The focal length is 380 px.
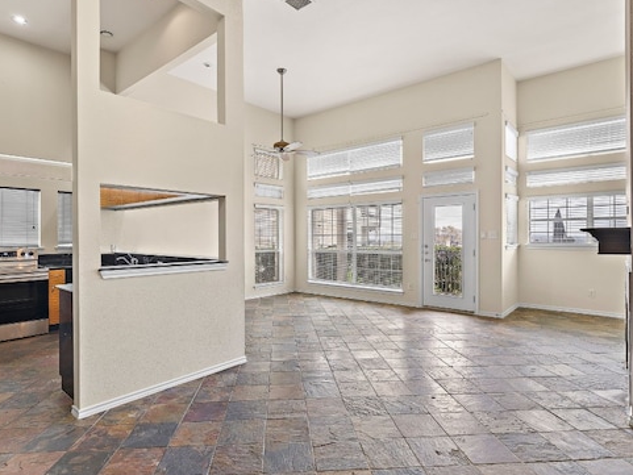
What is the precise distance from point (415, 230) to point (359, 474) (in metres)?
5.05

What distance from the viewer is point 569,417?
2640 mm

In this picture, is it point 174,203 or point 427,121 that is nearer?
point 174,203

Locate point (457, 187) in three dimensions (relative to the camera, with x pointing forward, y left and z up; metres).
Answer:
(6.18, -2.27, 0.81)

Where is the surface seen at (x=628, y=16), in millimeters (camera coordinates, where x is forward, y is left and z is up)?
(2578, -2058, 1461)

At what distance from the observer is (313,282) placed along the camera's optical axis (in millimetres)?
7930

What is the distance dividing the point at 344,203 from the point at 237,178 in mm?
4108

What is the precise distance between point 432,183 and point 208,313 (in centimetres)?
455

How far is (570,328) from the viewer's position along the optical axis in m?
5.09

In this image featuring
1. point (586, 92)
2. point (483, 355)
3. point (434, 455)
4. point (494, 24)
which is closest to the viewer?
point (434, 455)

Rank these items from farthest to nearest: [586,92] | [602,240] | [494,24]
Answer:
[586,92] > [494,24] > [602,240]

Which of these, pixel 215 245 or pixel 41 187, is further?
pixel 215 245

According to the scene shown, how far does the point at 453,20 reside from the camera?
15.4 feet

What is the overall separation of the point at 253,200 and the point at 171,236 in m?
1.86

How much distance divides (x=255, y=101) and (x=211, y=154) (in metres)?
4.30

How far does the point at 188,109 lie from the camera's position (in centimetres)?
615

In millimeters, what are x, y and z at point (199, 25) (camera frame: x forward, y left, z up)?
(4007, 1256, 2262)

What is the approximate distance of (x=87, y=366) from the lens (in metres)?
2.61

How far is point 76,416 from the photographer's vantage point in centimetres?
255

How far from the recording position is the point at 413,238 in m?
6.64

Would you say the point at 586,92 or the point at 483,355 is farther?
the point at 586,92

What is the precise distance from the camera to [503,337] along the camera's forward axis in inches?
184

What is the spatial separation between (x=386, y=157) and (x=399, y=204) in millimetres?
929
